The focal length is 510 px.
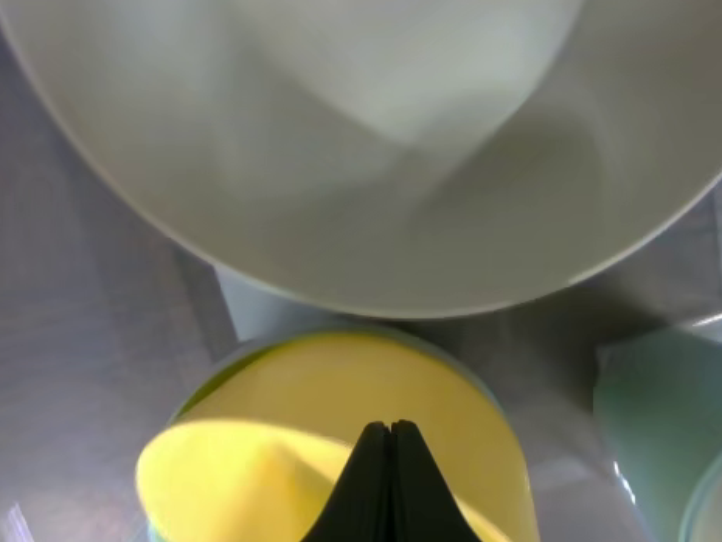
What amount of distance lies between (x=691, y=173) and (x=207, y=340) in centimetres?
18.6

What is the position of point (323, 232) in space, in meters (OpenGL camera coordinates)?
(-0.011, 0.012, -0.157)

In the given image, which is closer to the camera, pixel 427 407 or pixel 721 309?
pixel 427 407

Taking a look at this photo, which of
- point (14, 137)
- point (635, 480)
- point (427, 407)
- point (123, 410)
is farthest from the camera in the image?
point (123, 410)

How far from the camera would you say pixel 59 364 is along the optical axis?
0.223m

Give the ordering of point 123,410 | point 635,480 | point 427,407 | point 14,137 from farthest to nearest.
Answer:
point 123,410, point 14,137, point 635,480, point 427,407

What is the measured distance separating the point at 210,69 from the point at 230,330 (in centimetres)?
10.5

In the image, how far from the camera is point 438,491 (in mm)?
66

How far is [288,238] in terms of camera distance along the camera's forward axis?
15.0cm

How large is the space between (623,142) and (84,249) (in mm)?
205

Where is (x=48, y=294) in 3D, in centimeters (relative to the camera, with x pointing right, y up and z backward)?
(-12.9, -1.0, -21.7)

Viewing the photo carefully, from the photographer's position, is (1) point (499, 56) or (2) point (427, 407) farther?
(1) point (499, 56)

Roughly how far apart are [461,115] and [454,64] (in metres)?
0.017

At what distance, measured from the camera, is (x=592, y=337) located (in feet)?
0.693

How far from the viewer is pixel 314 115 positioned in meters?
0.172

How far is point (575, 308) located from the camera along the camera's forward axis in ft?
0.685

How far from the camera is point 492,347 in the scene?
8.40 inches

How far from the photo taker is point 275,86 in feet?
0.554

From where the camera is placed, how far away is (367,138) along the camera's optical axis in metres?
0.175

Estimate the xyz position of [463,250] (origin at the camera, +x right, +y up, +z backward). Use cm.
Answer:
(3.1, 0.6, -15.2)

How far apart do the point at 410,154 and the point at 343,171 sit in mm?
24

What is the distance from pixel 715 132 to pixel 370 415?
0.387 feet

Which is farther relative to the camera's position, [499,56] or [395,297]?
[499,56]
